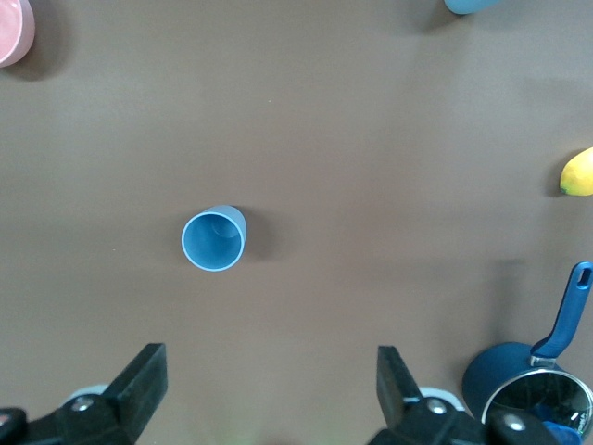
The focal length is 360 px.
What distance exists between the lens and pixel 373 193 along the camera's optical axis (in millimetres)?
545

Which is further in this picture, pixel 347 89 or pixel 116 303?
pixel 116 303

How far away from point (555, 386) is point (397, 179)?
401 mm

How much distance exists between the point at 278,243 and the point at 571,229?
1.509ft

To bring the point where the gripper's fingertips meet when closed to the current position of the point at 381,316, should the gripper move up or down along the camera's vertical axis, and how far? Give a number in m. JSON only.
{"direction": "down", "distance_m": 0.094}

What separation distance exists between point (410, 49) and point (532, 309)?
18.07 inches

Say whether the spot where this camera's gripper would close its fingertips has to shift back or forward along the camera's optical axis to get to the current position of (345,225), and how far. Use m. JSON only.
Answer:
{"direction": "forward", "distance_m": 0.393}

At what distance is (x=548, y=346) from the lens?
0.515m

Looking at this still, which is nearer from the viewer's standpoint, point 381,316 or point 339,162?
point 339,162

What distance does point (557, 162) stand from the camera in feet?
1.744

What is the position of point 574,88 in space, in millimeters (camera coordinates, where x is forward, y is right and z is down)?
(506, 393, -193)

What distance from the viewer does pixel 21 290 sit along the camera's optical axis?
0.586 m

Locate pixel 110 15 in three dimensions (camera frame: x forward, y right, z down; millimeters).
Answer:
(486, -258, -286)

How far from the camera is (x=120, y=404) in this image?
0.113 m

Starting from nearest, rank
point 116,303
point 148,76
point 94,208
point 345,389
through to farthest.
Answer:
point 148,76 → point 94,208 → point 116,303 → point 345,389

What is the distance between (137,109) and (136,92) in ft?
0.080

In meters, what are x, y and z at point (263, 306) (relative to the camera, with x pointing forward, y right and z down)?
(0.591, -0.058, 0.136)

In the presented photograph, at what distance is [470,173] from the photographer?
0.537m

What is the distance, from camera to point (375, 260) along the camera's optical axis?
0.571m

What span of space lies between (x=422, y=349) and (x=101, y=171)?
59.2 cm

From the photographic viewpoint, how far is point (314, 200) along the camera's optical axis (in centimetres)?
54.8

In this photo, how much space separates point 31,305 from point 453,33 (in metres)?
0.777

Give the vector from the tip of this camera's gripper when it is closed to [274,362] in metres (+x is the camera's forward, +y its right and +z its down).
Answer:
(0.454, -0.031, 0.180)

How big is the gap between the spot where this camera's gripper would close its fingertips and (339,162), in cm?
40.6

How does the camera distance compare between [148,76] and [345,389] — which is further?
[345,389]

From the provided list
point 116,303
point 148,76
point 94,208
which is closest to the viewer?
point 148,76

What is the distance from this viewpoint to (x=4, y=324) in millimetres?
602
